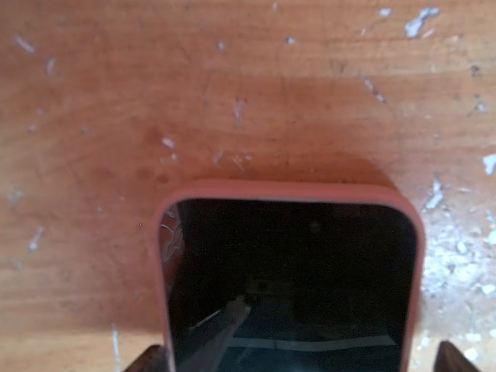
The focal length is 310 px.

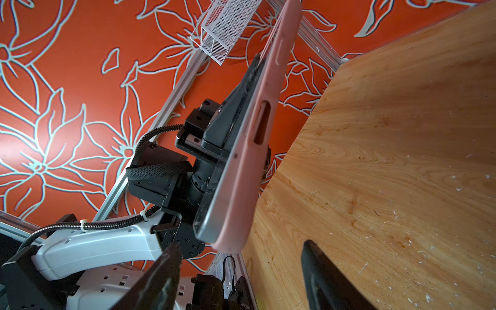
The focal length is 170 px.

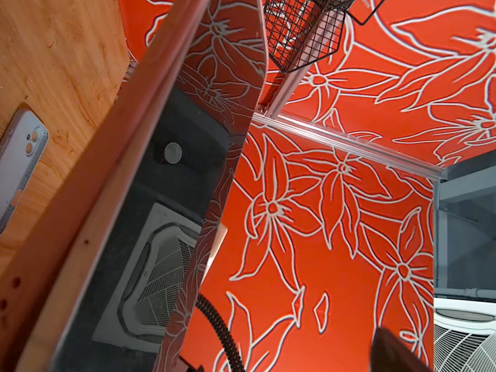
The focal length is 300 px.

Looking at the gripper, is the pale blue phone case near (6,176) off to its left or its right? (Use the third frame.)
left
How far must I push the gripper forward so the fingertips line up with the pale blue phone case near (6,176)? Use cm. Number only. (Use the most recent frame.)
27.7
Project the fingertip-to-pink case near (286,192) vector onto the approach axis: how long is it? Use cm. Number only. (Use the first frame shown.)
1.5
